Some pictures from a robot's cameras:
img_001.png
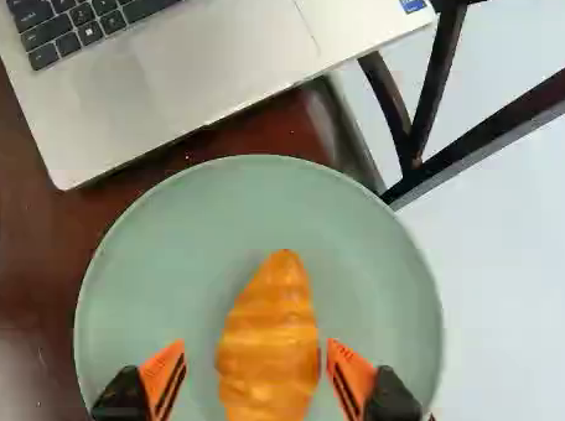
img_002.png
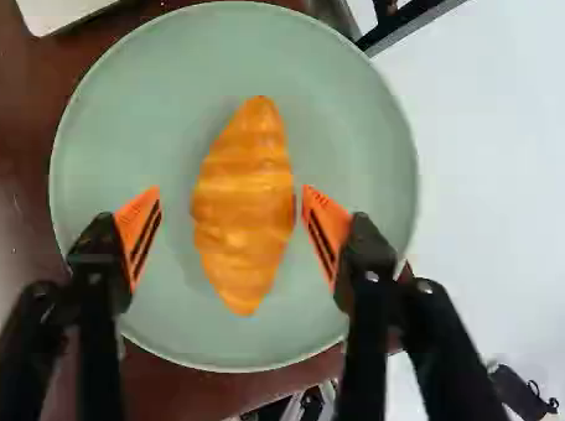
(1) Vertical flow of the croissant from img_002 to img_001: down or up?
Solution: Down
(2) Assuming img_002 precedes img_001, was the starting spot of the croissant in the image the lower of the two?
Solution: No
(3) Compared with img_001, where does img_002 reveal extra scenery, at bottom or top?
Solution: Bottom
